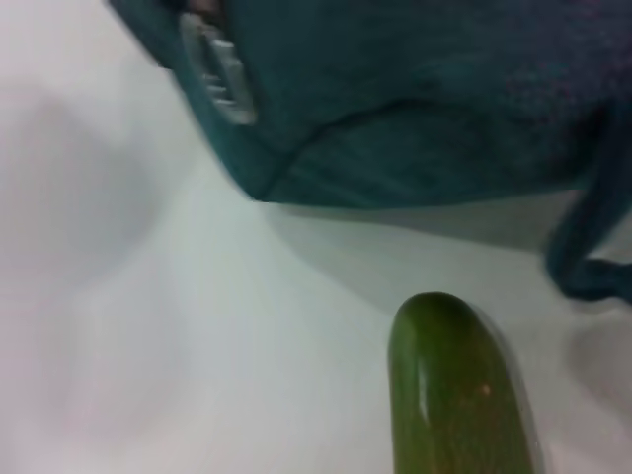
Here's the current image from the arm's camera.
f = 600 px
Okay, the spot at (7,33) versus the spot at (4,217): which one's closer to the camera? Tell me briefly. Closer: the spot at (4,217)
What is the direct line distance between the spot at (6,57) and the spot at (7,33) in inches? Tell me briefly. Around 0.6 in, point to point.
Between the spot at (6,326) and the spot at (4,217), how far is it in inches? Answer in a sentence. I'd say 1.7 in.
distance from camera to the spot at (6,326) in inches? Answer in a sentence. It's roughly 7.1 in from the lens.
